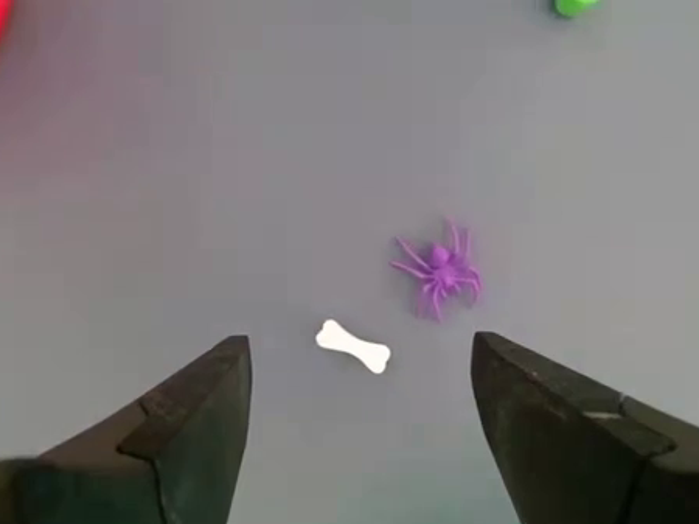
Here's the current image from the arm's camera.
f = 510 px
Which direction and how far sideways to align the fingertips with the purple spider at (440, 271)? Best guess: 0.034 m to the right.
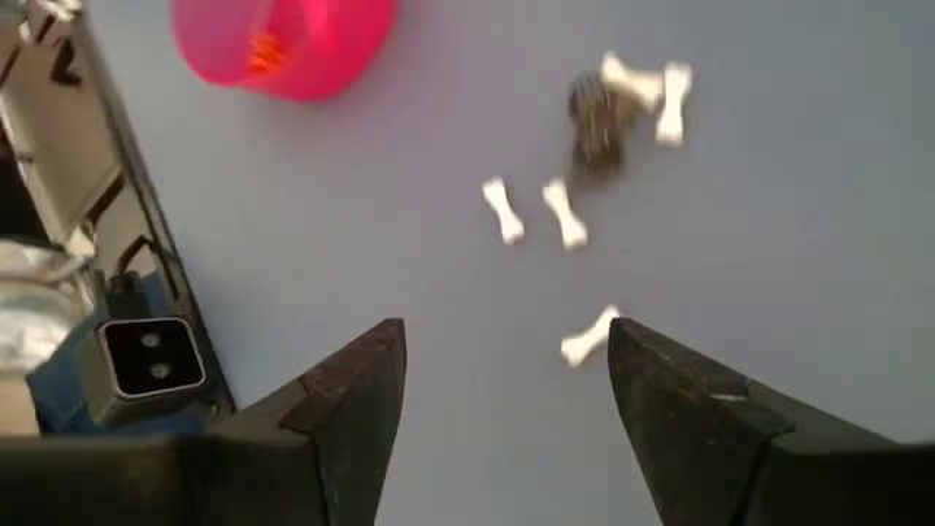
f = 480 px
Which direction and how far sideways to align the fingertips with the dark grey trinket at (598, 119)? Best guess: 0.037 m to the right.
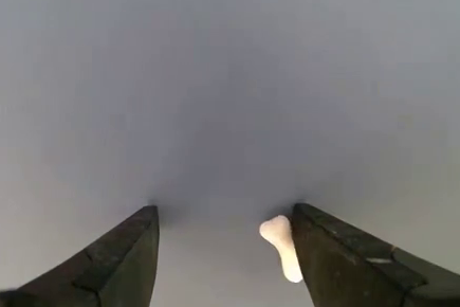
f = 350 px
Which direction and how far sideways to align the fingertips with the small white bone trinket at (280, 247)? Best guess: 0.018 m to the right.
